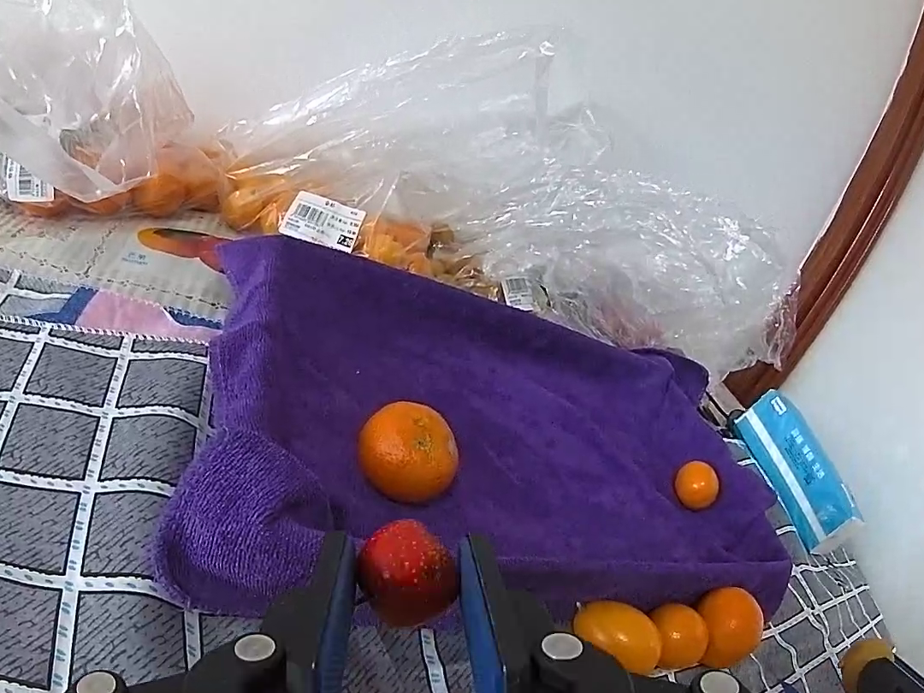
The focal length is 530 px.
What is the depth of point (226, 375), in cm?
19.3
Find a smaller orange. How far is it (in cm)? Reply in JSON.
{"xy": [696, 482], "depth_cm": 31.1}
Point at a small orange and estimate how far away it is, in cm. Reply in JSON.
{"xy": [735, 620], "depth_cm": 20.6}
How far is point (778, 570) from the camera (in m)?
0.252
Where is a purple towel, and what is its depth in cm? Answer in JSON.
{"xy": [573, 431], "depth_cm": 32.3}
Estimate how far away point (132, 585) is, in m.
0.139
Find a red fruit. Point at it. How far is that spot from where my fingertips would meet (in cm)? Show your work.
Where the fingertips would meet: at (405, 551), depth: about 13.1 cm
Red fruit: at (406, 570), depth: about 11.2 cm
Ahead = object depth - fingertip depth = 11.2 - 13.1 = -1.9 cm
Right of the fingertips: about 0.0 cm
Down from the fingertips: about -0.1 cm
Distance = sqrt(ahead^2 + right^2 + down^2) = sqrt((-1.9)^2 + 0.0^2 + (-0.1)^2) = 1.9 cm
